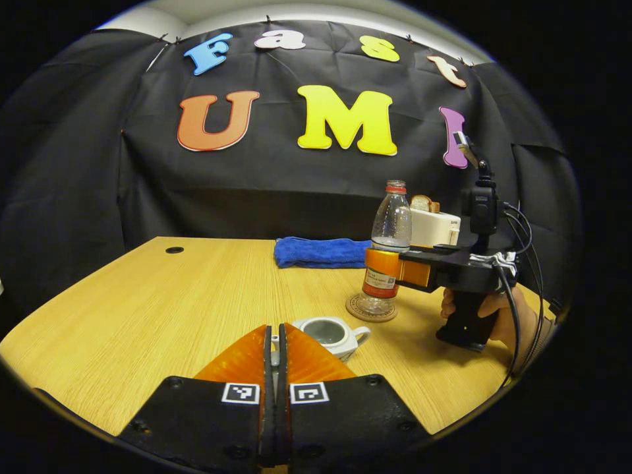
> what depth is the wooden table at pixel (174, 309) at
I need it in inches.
approx. 9.0 in
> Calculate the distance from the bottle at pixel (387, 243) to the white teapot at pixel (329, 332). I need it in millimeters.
approx. 138 mm
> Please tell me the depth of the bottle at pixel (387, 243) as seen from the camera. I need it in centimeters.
approx. 25.3 cm
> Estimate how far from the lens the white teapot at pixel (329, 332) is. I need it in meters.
approx. 0.192 m
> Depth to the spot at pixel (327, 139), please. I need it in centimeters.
approx. 58.8 cm
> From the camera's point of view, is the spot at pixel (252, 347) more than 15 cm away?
no
